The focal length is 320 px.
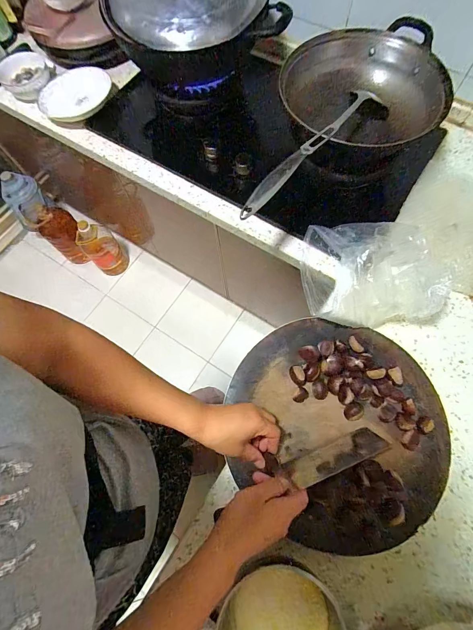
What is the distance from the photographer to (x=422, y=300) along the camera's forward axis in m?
0.511

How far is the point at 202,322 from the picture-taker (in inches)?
57.71

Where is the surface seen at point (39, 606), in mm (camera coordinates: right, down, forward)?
(-126, 187, 202)

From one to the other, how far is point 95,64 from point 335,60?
2.126 feet

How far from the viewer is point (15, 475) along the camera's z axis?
0.209 m

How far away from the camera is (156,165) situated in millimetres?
783

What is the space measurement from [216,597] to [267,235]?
60.8 centimetres

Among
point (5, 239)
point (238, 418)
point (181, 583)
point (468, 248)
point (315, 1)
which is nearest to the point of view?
point (181, 583)

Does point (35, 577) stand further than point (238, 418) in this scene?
No

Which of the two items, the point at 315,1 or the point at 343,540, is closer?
the point at 343,540

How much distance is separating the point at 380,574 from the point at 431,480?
16.4 cm

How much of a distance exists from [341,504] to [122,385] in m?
0.369

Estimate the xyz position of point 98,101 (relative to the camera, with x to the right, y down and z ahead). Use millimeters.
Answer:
(-359, -556, 820)

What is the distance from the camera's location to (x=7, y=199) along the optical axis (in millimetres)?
1374

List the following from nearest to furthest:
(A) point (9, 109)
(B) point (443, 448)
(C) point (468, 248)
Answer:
(B) point (443, 448)
(C) point (468, 248)
(A) point (9, 109)

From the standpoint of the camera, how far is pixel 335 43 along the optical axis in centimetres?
65.0

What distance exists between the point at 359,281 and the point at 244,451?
324 mm

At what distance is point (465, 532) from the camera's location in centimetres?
49.9

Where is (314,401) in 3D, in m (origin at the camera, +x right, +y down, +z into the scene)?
(0.135, 0.148, 0.542)

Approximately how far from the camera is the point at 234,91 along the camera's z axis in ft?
2.491

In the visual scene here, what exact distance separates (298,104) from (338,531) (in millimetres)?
861

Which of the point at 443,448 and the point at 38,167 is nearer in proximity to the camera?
the point at 443,448

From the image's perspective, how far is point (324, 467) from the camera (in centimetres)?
50.3
